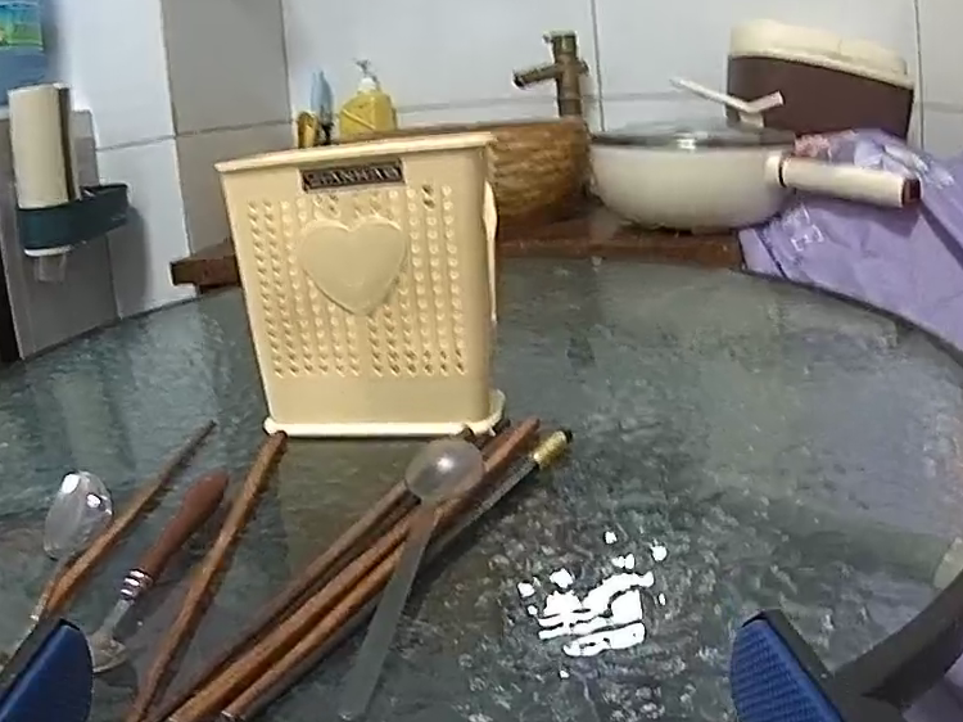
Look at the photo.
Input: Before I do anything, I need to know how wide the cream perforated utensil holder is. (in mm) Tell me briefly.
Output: Something like 133mm.
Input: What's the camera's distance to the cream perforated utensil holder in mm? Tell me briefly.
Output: I'd say 400mm.
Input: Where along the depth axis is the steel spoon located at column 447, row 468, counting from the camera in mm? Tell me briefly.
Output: 350mm or so.
